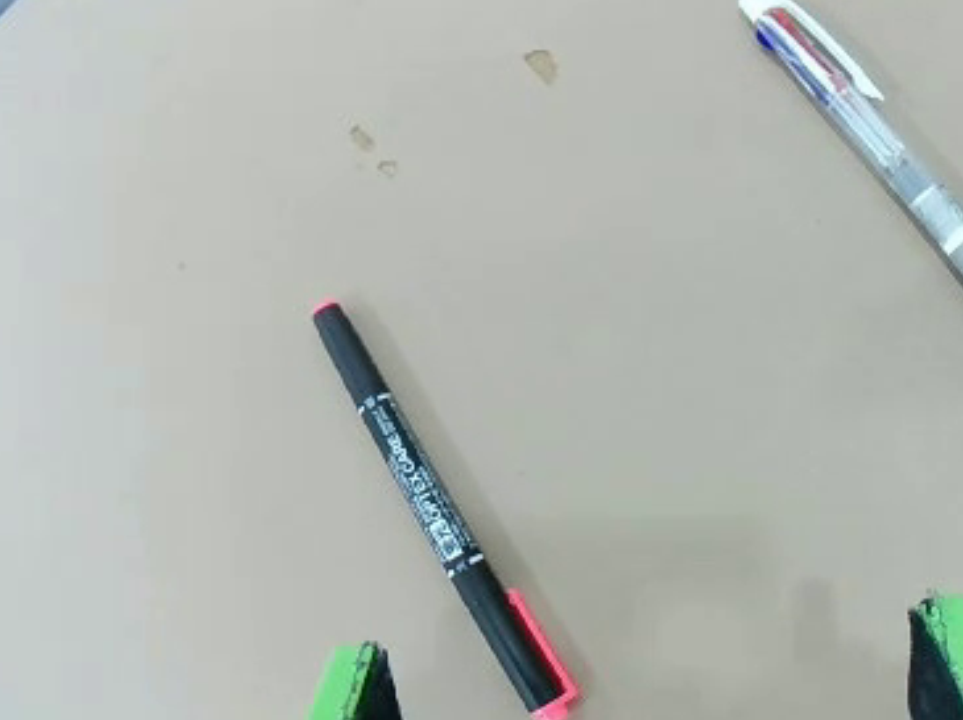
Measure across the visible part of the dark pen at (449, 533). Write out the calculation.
Actual size ≈ 13.0 cm
Edges: (315, 315), (564, 719)
Size in the image = sqrt((564 - 315)^2 + (719 - 315)^2) = 475 px
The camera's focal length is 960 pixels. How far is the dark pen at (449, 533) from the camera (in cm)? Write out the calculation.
Distance from the camera = focal length * actual size / size in the image = 960 * 13.0 / 475 = 26.3 cm
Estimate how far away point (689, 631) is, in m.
0.243
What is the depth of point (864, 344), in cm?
24.3
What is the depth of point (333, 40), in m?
0.281
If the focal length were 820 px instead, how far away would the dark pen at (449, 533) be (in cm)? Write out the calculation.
Distance from the camera = focal length * actual size / size in the image = 820 * 13.0 / 475 = 22.4 cm
